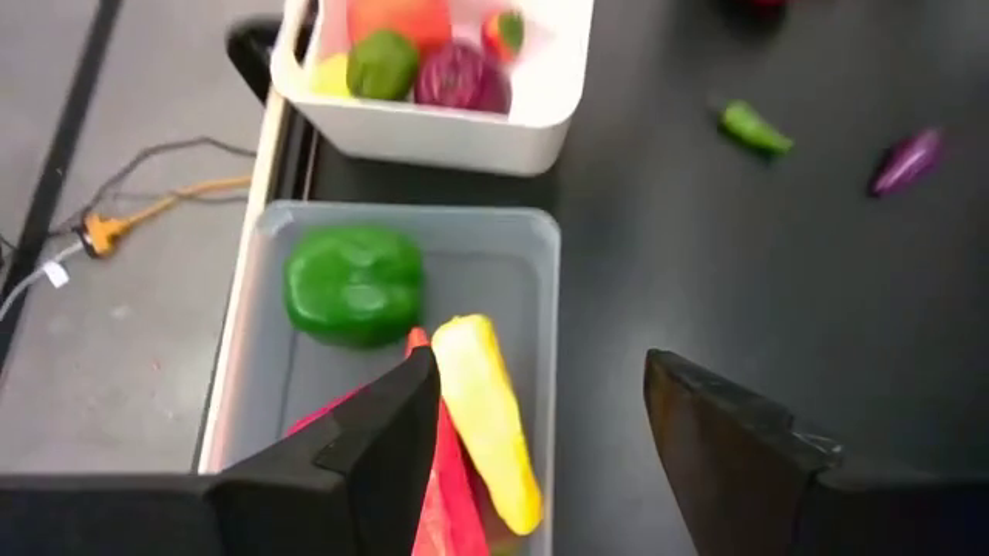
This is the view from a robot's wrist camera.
To touch the yellow squash, the robot must shift its gripper 1.7 cm left, 10.2 cm down and 12.9 cm forward.
The lateral and vertical move bringing the gripper in line with the purple-red onion is 2.9 cm left and 7.0 cm up.
From the hand's current position, the red pepper at (445, 493) is to the left.
Seen from the gripper's frame, the fingertips reach the small green fruit by moving 8.3 cm left, 7.8 cm up and 23.6 cm forward.
The left/right gap between the gripper fingers and the green pepper at (354, 284) measures 9.3 cm left.
